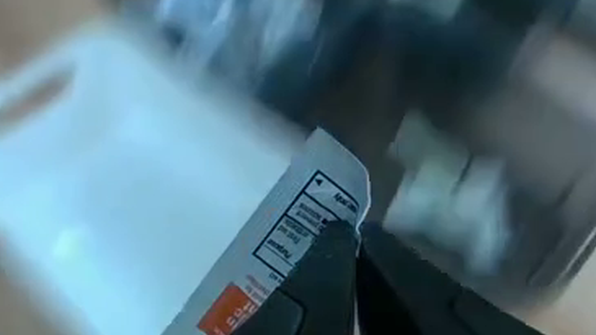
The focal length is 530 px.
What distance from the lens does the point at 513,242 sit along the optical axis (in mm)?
333

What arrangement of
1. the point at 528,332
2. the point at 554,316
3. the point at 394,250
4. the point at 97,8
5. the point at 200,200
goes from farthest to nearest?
the point at 97,8 → the point at 200,200 → the point at 554,316 → the point at 394,250 → the point at 528,332

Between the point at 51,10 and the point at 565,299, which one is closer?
the point at 565,299

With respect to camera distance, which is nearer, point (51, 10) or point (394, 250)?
point (394, 250)

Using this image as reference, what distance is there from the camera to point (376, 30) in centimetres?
36.9

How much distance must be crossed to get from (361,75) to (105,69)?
0.18 metres

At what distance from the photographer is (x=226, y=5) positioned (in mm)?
408

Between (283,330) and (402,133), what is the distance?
33.3 cm

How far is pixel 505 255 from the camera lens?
0.33m

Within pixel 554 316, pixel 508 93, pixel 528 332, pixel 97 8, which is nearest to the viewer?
pixel 528 332

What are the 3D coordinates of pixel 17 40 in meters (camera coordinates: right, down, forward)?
(-0.234, -0.107, 0.448)

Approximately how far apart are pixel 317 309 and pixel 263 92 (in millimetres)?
315

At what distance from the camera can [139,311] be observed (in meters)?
0.32

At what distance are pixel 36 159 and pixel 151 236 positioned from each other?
0.09 metres

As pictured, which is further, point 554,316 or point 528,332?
point 554,316

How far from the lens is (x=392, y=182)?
0.36 meters

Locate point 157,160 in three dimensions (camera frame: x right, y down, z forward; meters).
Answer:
(-0.097, -0.005, 0.374)

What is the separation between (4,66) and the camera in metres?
0.43

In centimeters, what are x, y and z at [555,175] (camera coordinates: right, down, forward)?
(17.8, 0.6, 36.1)

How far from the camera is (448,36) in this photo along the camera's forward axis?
0.35 meters

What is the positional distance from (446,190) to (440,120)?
0.07 metres

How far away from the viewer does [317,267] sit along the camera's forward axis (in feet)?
0.27

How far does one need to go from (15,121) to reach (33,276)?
0.10m
